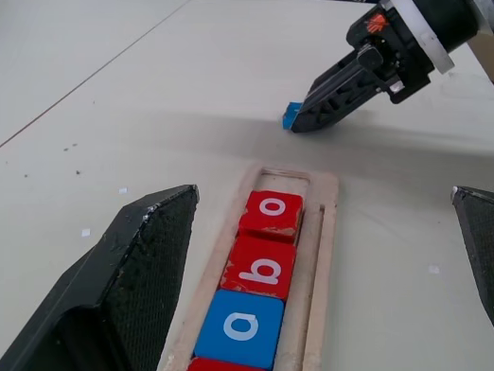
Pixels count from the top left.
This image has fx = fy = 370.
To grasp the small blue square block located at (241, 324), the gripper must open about 3 centimeters.
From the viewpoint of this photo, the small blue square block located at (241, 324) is 15 centimeters away.
